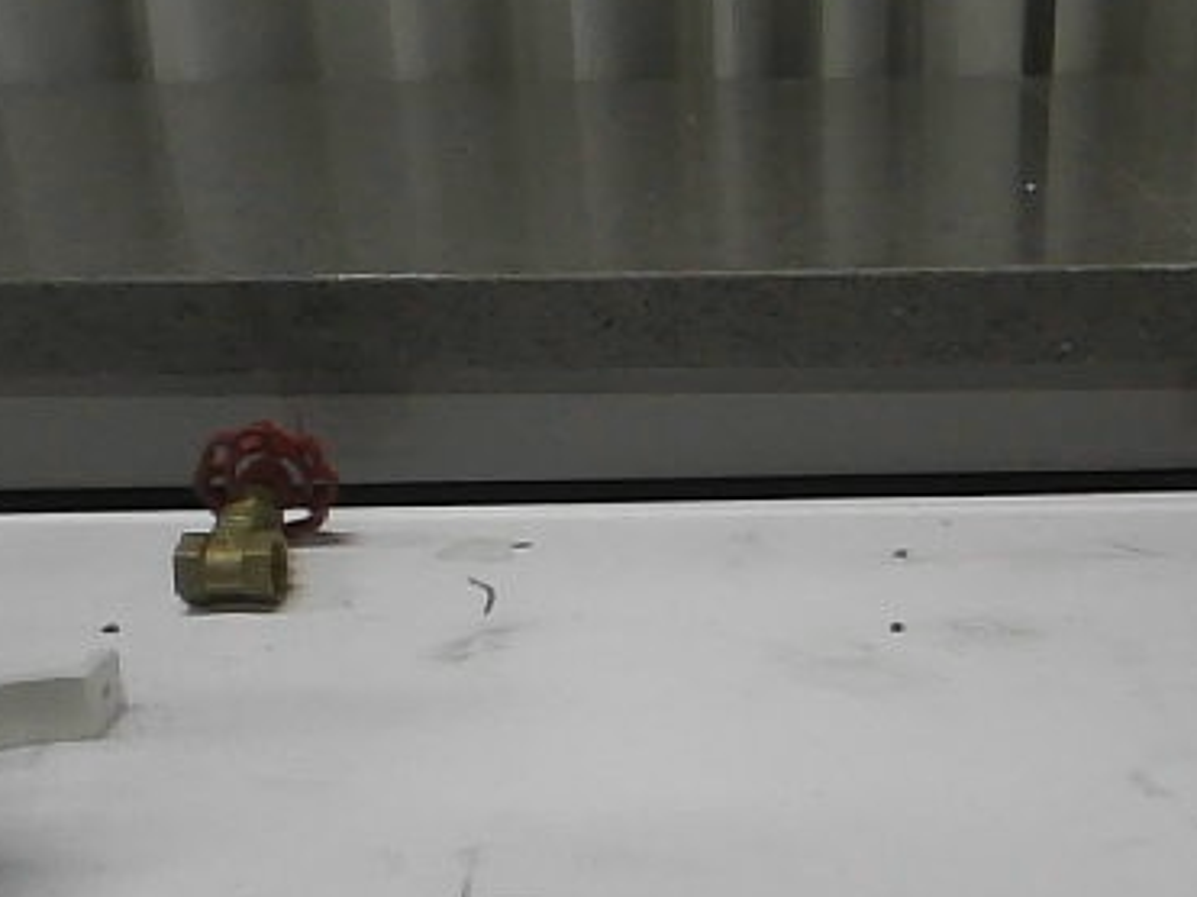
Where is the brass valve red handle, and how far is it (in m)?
(262, 482), 0.599 m
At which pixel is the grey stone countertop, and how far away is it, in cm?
(40, 230), 126.3 cm
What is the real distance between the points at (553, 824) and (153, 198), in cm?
108.7
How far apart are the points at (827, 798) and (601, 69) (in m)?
0.906
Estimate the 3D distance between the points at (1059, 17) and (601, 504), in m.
0.747
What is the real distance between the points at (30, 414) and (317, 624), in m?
0.193
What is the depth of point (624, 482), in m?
0.665
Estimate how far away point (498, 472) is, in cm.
66.3
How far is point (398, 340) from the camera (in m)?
0.623
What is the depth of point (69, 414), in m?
0.656
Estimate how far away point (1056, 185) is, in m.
1.238
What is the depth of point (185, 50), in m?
1.207
